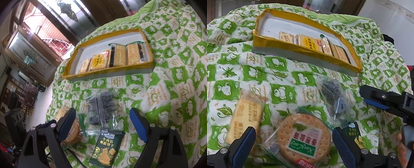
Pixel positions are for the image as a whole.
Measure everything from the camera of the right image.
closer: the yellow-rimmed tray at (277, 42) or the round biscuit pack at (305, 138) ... round biscuit pack
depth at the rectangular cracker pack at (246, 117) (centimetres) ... 11.8
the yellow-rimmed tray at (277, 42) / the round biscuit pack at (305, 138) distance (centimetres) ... 16.7
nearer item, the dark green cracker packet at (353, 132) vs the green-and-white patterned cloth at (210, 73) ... green-and-white patterned cloth
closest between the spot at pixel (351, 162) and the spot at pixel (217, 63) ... spot at pixel (351, 162)
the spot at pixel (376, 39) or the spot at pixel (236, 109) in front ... spot at pixel (236, 109)
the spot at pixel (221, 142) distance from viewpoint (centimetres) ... 8.4
